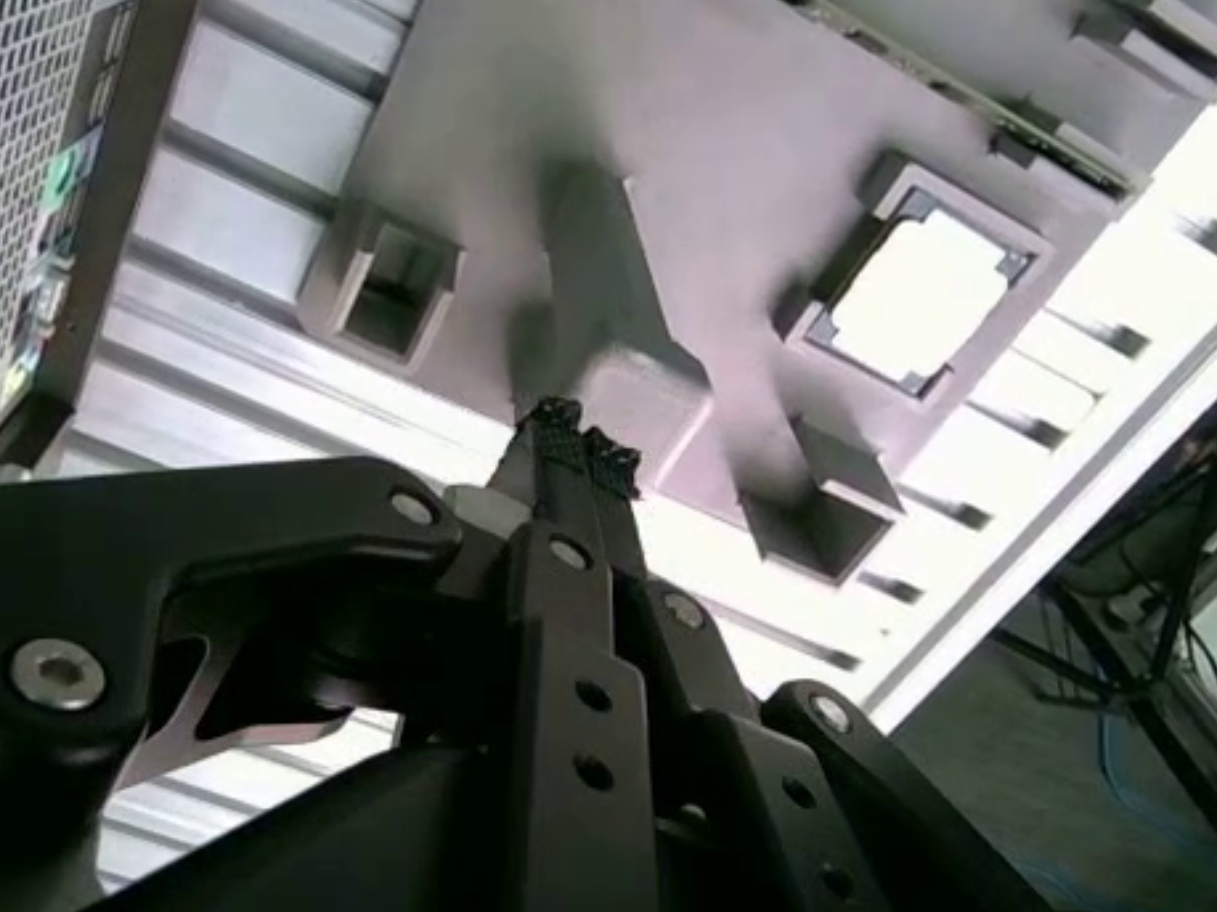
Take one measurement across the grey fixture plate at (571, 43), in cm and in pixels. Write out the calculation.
Physical span ≈ 21.6 cm
Edge pixels: (411, 36), (934, 426)
Apparent span = sqrt((934 - 411)^2 + (426 - 36)^2) = 652 px
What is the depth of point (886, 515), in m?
0.343
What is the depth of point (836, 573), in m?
0.360
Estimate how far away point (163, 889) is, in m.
0.066
